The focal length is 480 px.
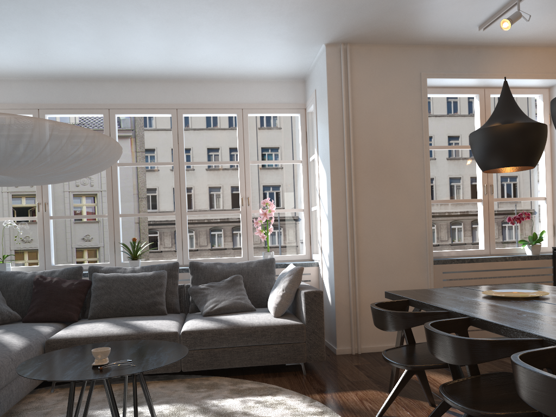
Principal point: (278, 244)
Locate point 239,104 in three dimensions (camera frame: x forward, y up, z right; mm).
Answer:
(5137, 1499, -410)

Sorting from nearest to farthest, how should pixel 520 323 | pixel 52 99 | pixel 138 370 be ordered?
1. pixel 520 323
2. pixel 138 370
3. pixel 52 99

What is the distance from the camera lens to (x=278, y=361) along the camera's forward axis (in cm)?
367

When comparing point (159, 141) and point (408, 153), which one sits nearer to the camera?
point (408, 153)

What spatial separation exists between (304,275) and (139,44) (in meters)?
2.64

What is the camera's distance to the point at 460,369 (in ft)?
7.82

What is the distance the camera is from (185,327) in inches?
145

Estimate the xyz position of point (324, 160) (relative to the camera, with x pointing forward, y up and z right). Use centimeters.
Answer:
(452, 79, 44)

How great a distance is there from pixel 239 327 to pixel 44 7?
2.72m

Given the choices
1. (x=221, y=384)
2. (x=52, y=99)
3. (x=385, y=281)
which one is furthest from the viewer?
(x=52, y=99)

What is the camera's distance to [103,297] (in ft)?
13.6

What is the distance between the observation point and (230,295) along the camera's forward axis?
421 centimetres

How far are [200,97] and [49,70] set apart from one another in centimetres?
146

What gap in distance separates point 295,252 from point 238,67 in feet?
174

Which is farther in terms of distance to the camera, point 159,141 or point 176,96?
point 159,141

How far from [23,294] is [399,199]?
3.45 metres

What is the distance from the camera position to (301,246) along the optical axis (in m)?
57.6

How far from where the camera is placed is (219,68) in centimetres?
479

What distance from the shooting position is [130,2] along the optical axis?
11.3 ft

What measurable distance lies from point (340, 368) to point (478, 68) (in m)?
3.05

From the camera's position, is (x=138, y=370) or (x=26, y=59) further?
(x=26, y=59)

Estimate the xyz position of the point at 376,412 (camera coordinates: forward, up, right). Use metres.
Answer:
(2.87, -1.01, 0.59)

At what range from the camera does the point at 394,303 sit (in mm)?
2840
